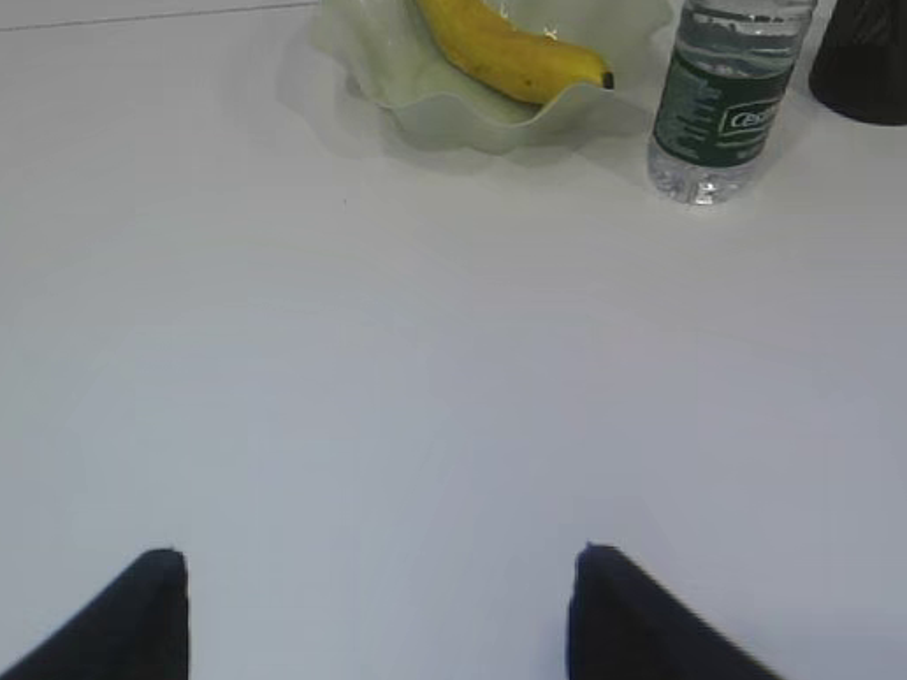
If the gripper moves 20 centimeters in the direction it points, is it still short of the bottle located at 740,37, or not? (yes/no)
yes
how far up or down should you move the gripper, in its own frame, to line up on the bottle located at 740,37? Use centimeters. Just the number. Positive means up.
7.7
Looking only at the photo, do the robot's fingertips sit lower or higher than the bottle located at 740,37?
lower
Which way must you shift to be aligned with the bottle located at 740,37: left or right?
right
